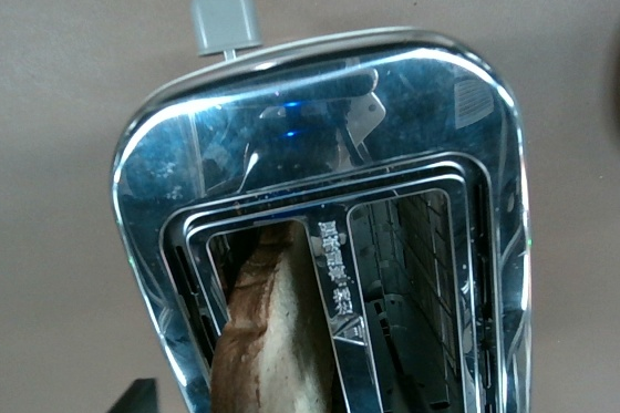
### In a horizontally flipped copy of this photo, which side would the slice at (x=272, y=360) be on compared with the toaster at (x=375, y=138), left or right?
right

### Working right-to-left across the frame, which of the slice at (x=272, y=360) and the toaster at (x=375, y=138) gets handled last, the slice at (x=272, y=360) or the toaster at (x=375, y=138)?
the slice

